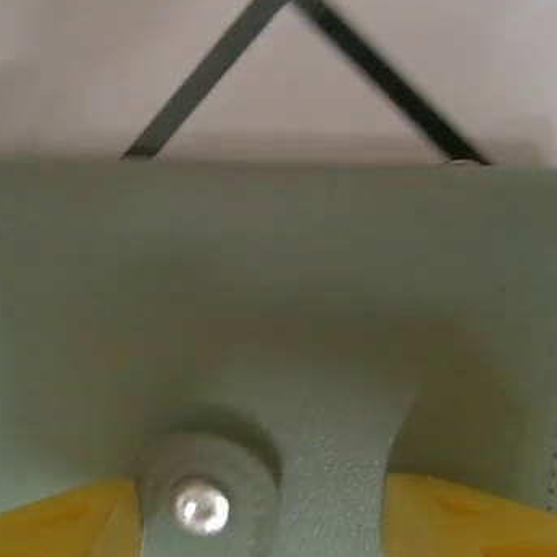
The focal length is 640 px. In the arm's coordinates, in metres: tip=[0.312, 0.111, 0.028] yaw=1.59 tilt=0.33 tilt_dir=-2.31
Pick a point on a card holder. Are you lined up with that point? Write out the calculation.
Card holder: at (217, 284)
Spot straight below the gripper: (260, 508)
Error right in the image: about -0.005 m
Error up in the image: about 0.033 m
Image right, in the arm's axes = (cos(yaw), sin(yaw)) = (cos(1.59), sin(1.59)) = (-0.019, 1.000)
Image up, in the arm's axes = (-sin(yaw), cos(yaw)) = (-1.000, -0.019)
Move = error right * image right + error up * image up = -0.005 * (-0.019, 1.000) + 0.033 * (-1.000, -0.019) = (-0.033, -0.006) m
Target = tip + move = (0.312, 0.111) + (-0.033, -0.006) = (0.279, 0.105) m
Distance to move = sqrt((-0.033)^2 + (-0.006)^2) = 0.034 m
Lined up (within 0.02 m)? 0.034 >= 0.02, so no
